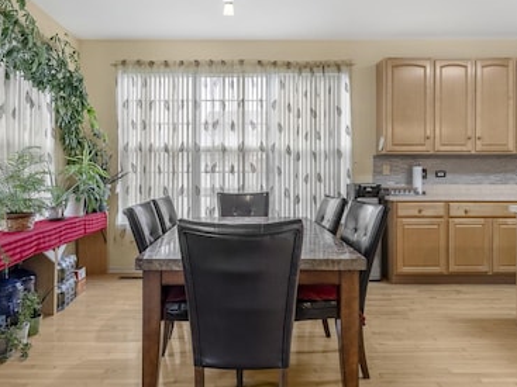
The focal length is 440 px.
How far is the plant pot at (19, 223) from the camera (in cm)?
308.0
